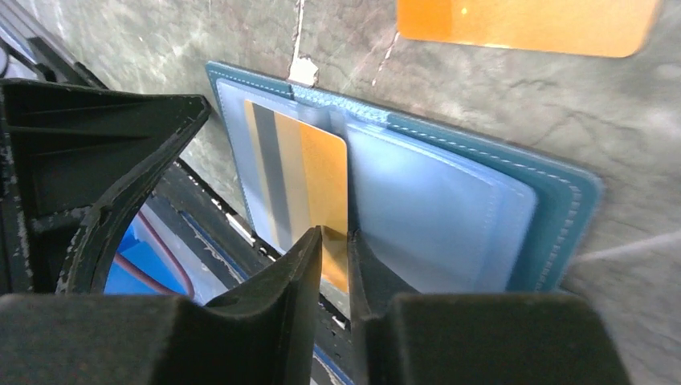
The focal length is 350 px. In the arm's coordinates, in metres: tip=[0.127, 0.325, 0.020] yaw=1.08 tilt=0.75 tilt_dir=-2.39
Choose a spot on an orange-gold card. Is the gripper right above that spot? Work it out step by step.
Orange-gold card: at (582, 27)
Spot straight below the gripper: (348, 223)
Gap right in the image: about 0.062 m
Gap up in the image: about 0.088 m
Image right, in the arm's axes = (cos(yaw), sin(yaw)) = (cos(1.08), sin(1.08)) = (0.471, 0.882)
Image up, in the arm's axes = (-sin(yaw), cos(yaw)) = (-0.882, 0.471)
Move = gap right * image right + gap up * image up = 0.062 * (0.471, 0.882) + 0.088 * (-0.882, 0.471) = (-0.048, 0.096) m
New position = tip + move = (0.127, 0.325) + (-0.048, 0.096) = (0.079, 0.421) m
Distance to move = sqrt((-0.048)^2 + 0.096^2) = 0.107 m
Lined up (within 0.02 m)? 0.107 >= 0.02, so no
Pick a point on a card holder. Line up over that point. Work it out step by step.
Card holder: at (566, 188)
Spot straight below the gripper: (348, 223)
Gap right in the image: about 0.071 m
Gap up in the image: about 0.054 m
Image right, in the arm's axes = (cos(yaw), sin(yaw)) = (cos(1.08), sin(1.08)) = (0.471, 0.882)
Image up, in the arm's axes = (-sin(yaw), cos(yaw)) = (-0.882, 0.471)
Move = gap right * image right + gap up * image up = 0.071 * (0.471, 0.882) + 0.054 * (-0.882, 0.471) = (-0.014, 0.088) m
New position = tip + move = (0.127, 0.325) + (-0.014, 0.088) = (0.113, 0.413) m
Distance to move = sqrt((-0.014)^2 + 0.088^2) = 0.089 m
Lined up already (within 0.02 m)? 0.089 >= 0.02, so no
